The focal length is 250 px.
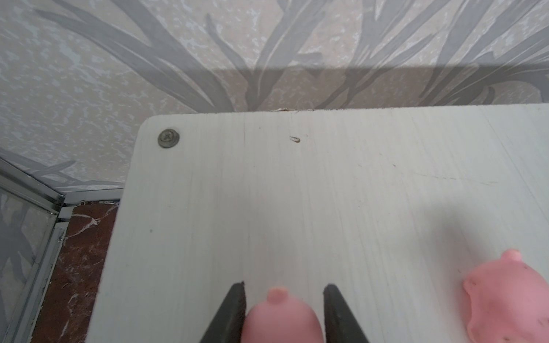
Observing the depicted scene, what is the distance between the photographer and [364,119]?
164mm

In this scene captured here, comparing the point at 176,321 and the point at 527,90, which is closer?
the point at 176,321

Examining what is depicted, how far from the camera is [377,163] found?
0.491 feet

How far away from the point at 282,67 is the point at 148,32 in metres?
0.154

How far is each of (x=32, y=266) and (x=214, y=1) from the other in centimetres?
57.5

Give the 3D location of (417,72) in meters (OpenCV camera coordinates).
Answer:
(0.207, -0.134, 0.338)

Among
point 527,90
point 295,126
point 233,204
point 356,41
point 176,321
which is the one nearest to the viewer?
point 176,321

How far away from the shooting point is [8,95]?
1.062ft

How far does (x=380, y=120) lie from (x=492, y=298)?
10.6 centimetres

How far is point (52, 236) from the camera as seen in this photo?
513 mm

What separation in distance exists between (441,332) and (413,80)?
33.8 centimetres

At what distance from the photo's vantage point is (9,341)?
453 mm

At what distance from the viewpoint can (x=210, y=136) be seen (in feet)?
0.515

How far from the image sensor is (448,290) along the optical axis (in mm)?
119

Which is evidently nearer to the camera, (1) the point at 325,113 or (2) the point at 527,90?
(1) the point at 325,113

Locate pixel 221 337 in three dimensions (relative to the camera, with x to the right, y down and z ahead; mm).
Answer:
(-14, 42, 71)

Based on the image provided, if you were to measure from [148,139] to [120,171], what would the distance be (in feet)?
1.323

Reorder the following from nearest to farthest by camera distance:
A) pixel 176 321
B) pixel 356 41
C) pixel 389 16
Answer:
pixel 176 321 < pixel 389 16 < pixel 356 41

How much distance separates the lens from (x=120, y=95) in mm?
339

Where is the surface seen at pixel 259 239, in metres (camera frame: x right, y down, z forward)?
(-0.007, 0.032, 0.129)

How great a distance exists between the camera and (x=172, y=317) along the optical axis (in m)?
0.114

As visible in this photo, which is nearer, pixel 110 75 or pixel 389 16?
pixel 389 16

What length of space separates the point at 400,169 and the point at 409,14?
0.724ft
